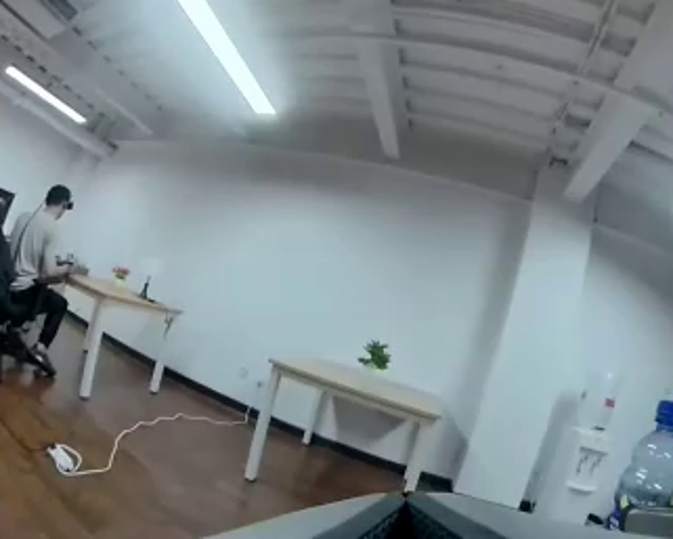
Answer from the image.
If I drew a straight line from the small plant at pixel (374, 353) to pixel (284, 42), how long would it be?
8.2 ft or so.
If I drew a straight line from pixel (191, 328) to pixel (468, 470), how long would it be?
9.5 ft or so.
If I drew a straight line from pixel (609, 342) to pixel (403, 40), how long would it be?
8.8 ft or so.
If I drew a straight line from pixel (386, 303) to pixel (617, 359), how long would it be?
6.8 ft or so.
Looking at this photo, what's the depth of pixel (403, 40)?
The depth is 5.2 ft.
